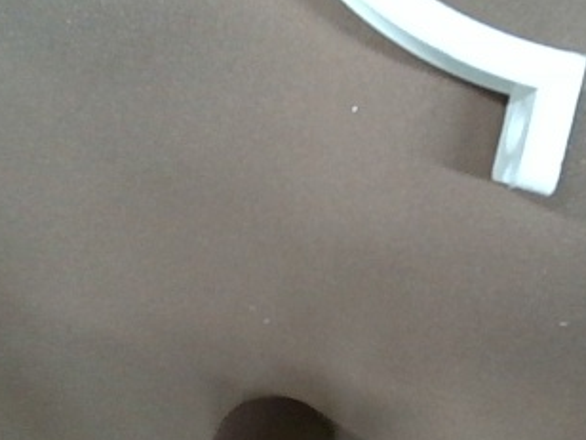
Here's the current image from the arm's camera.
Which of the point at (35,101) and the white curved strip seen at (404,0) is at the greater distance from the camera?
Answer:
I'd go with the point at (35,101).
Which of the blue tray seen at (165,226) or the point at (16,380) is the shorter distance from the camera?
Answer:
I don't see the blue tray anywhere in the frame.
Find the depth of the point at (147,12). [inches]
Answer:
6.3 inches.
